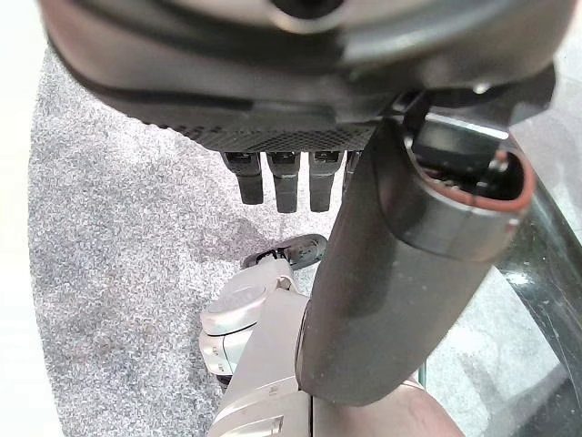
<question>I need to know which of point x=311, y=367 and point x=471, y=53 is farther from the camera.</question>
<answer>point x=311, y=367</answer>
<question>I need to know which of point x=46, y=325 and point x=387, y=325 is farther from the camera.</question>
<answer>point x=46, y=325</answer>
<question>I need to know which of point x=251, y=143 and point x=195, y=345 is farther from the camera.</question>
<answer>point x=195, y=345</answer>
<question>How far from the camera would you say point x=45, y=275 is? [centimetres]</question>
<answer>51.7</answer>
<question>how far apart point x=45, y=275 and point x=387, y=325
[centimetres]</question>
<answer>67.6</answer>
